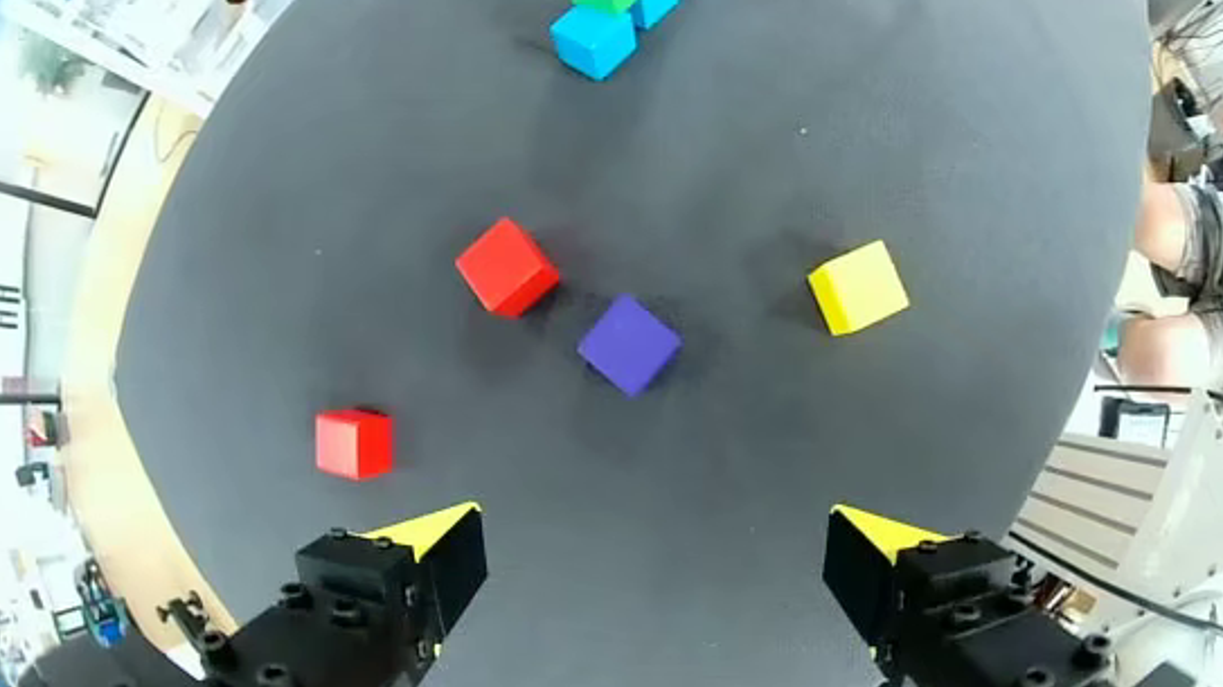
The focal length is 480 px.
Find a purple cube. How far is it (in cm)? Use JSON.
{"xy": [627, 345], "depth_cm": 18.4}
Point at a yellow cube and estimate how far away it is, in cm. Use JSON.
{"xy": [859, 289], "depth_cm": 17.6}
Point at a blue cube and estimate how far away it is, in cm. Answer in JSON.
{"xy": [593, 41], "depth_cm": 19.3}
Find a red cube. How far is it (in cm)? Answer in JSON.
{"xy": [503, 266], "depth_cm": 19.0}
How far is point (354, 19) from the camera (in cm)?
24.3
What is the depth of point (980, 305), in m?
0.200
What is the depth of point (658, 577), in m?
0.206
